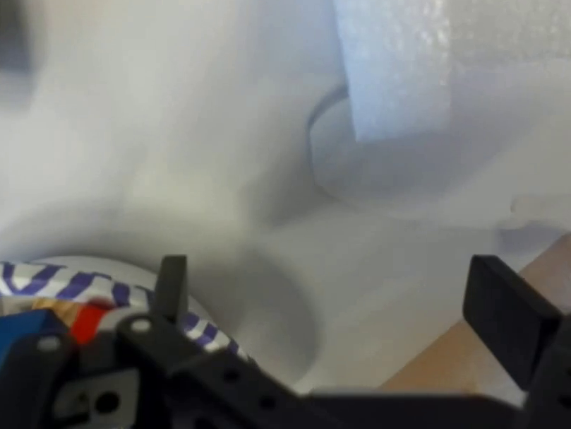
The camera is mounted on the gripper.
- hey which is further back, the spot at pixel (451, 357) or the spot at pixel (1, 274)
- the spot at pixel (451, 357)
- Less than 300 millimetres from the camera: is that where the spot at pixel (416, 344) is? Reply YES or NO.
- YES
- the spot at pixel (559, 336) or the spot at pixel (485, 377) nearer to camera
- the spot at pixel (559, 336)
